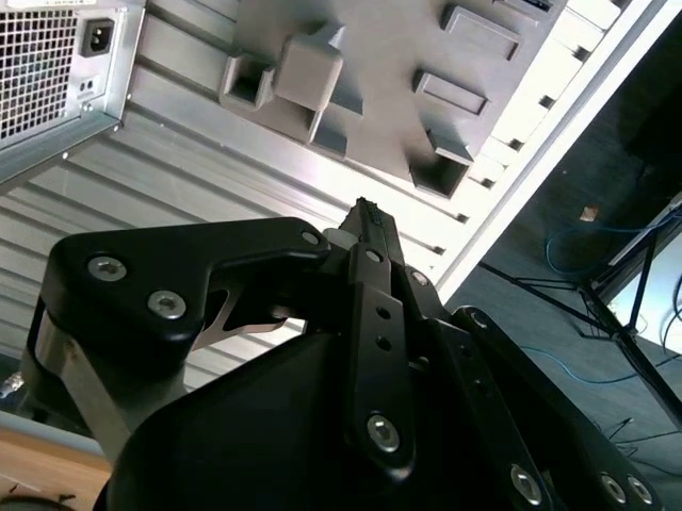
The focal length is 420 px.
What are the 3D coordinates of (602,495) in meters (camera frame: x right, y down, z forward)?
(0.047, 0.044, 0.075)

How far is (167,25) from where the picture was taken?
0.32 meters

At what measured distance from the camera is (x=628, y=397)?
169.8 centimetres

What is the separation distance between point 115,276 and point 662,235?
1451mm

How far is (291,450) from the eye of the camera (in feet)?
0.20

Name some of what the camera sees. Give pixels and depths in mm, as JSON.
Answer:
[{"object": "grey fixture plate", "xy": [384, 65], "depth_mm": 322}]

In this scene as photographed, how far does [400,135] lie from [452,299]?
1.21 meters

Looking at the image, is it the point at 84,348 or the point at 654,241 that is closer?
the point at 84,348

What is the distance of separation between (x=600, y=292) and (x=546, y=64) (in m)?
1.19

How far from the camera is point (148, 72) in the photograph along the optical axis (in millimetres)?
337

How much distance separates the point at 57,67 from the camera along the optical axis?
0.858 ft

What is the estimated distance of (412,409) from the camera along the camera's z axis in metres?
0.07

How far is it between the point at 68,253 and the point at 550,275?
1.56m

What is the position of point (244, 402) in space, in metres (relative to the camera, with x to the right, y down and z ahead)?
(-0.015, 0.024, 0.066)

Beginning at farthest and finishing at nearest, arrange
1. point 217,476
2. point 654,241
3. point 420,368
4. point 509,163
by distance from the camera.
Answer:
point 654,241 → point 509,163 → point 420,368 → point 217,476

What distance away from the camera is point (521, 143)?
35.8 centimetres

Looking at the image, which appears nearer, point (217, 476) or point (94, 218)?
point (217, 476)

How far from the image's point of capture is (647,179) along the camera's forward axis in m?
1.23
